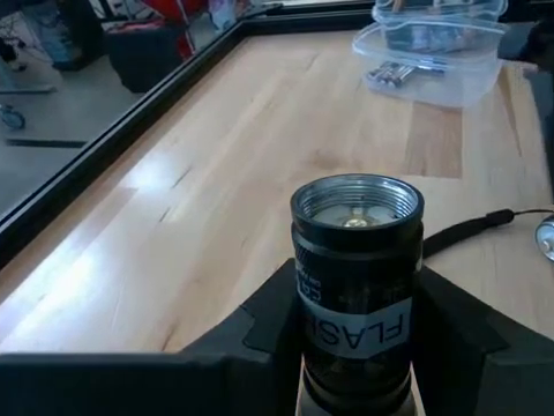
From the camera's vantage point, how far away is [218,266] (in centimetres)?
24.8

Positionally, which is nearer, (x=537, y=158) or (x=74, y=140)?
(x=537, y=158)

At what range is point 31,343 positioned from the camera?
227mm

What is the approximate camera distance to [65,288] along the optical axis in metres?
0.258

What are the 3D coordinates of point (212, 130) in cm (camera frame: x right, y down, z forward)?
(-6.3, -7.8, 38.1)

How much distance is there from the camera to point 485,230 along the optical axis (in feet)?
0.739

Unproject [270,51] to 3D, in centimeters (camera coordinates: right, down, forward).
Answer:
(-0.8, -21.3, 51.3)

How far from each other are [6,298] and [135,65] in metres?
2.381

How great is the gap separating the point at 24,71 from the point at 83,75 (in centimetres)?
53.0

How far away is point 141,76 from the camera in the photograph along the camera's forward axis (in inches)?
93.87

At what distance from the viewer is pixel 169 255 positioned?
0.863ft

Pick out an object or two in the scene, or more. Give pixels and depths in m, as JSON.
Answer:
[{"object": "flashlight", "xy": [356, 272], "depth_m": 0.068}]

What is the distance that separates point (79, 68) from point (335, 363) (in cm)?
348.0

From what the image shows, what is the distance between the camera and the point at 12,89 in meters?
2.830

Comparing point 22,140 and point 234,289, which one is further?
point 22,140

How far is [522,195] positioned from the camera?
0.786 feet

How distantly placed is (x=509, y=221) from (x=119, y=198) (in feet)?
0.980

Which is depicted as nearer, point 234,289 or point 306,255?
point 306,255
